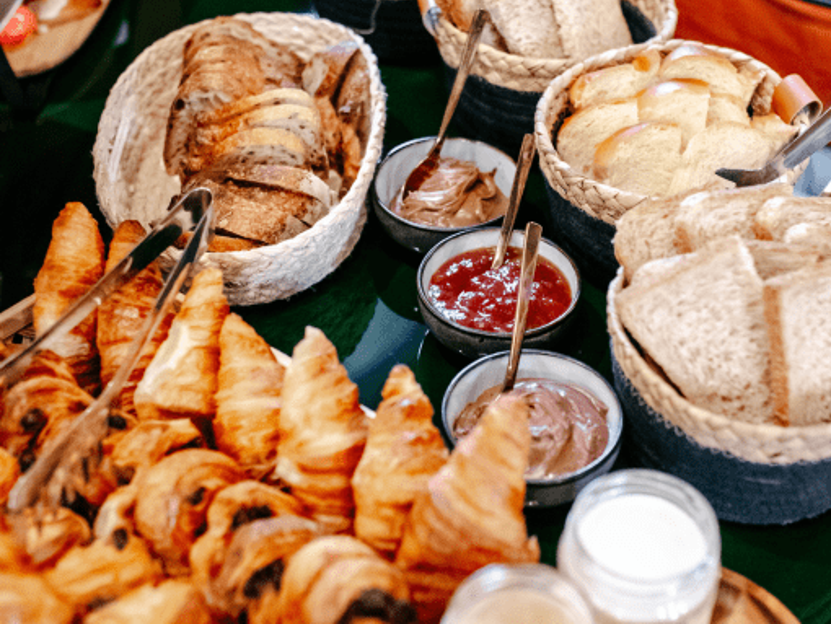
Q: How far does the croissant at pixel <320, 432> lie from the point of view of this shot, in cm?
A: 49.5cm.
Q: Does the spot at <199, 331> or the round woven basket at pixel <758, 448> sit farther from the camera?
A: The spot at <199, 331>.
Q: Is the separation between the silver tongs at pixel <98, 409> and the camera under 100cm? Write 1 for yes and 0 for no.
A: 1
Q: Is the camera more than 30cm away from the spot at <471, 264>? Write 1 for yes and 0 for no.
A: 1
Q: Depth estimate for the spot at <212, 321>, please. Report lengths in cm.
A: 56.8cm.
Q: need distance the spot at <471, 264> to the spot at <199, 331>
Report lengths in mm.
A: 218mm.
